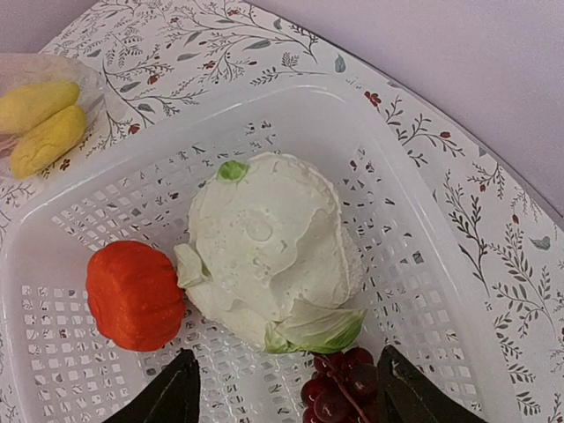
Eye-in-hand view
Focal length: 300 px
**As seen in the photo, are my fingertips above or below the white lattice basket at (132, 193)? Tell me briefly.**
The fingertips appear below the white lattice basket at (132, 193) in the photo.

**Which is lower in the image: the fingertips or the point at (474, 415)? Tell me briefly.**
In the image, the point at (474, 415) appears lower than the fingertips.

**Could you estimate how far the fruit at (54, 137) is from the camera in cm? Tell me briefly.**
The fruit at (54, 137) is at a depth of 26.5 cm.

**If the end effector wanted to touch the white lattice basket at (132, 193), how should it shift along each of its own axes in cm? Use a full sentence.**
Reaching the white lattice basket means the fingers travel 9.8 cm to the left, 2.2 cm up and 10.2 cm forward.

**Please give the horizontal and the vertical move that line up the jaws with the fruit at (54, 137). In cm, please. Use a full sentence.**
In the plane normal to the approach direction, the tool must move to align with the fruit at (54, 137) by 26.1 cm to the left and 4.9 cm up.

